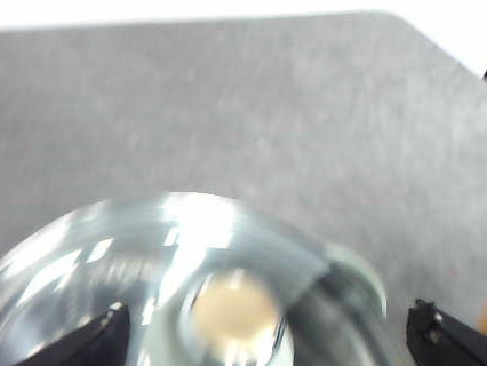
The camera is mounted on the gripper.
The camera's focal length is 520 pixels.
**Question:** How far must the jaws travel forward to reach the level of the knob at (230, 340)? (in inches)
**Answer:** 2.7 in from the fingertips.

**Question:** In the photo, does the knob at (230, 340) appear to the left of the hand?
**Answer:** Yes

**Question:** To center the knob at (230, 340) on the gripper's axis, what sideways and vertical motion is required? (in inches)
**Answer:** Move 0.7 in to the left and 2.1 in down.

